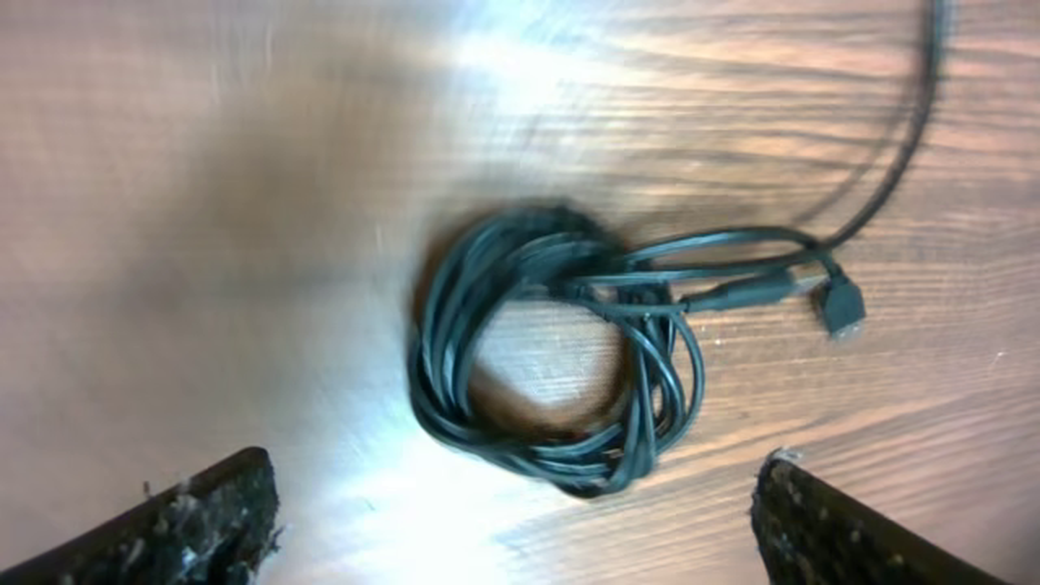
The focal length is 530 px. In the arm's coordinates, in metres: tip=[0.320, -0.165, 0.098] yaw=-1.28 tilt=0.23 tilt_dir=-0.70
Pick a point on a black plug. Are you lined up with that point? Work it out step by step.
Black plug: at (839, 294)
Spot straight below the gripper: (464, 297)
Gap right in the image ~ 0.158 m
Gap up in the image ~ -0.009 m
Image right, in the arm's axes = (cos(yaw), sin(yaw)) = (cos(-1.28), sin(-1.28)) = (0.287, -0.958)
Image up, in the arm's axes = (-sin(yaw), cos(yaw)) = (0.958, 0.287)
Move = gap right * image right + gap up * image up = 0.158 * (0.287, -0.958) + (-0.009) * (0.958, 0.287) = (0.037, -0.154) m
New position = tip + move = (0.320, -0.165) + (0.037, -0.154) = (0.357, -0.319) m
Distance to move = sqrt(0.037**2 + (-0.154)**2) = 0.158 m
Lined up (within 0.02 m)? 0.158 >= 0.02, so no
